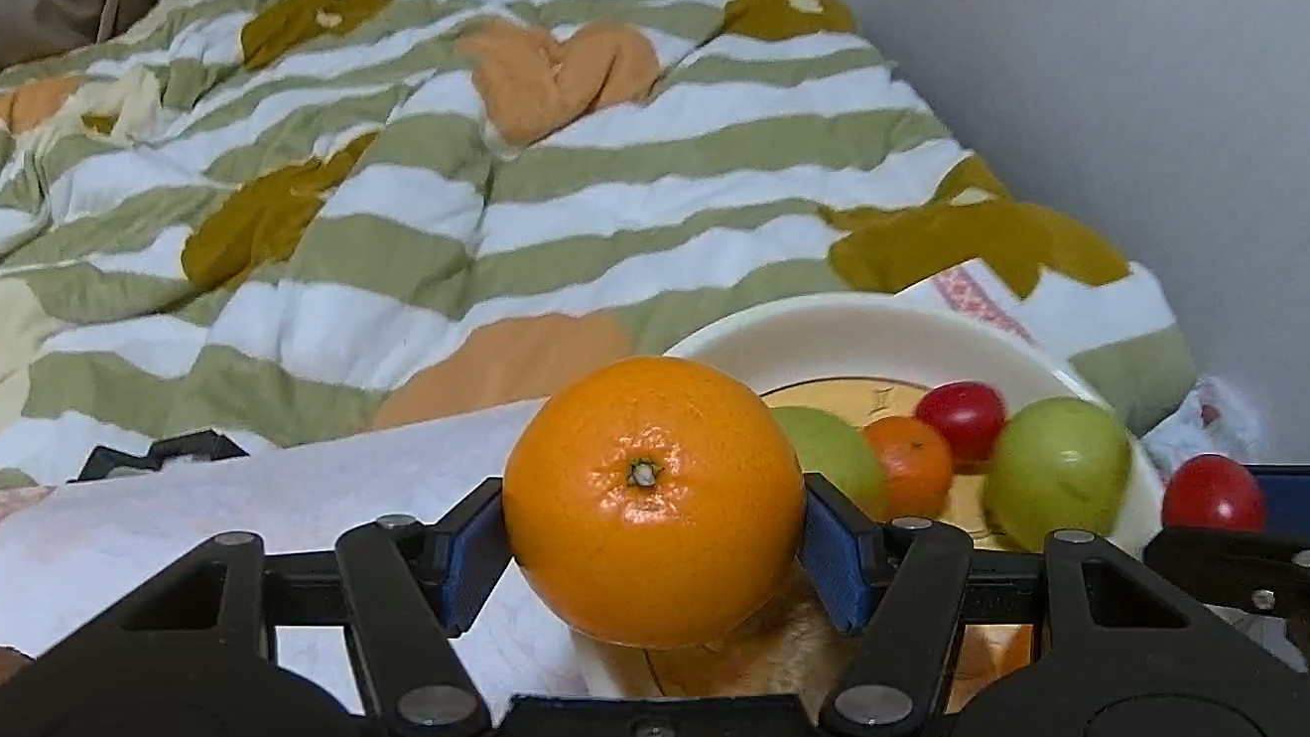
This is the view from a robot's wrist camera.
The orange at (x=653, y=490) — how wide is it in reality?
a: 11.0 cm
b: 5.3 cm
b

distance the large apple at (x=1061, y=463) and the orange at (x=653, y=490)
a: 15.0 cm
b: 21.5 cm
a

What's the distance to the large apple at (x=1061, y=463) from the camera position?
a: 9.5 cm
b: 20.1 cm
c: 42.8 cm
b

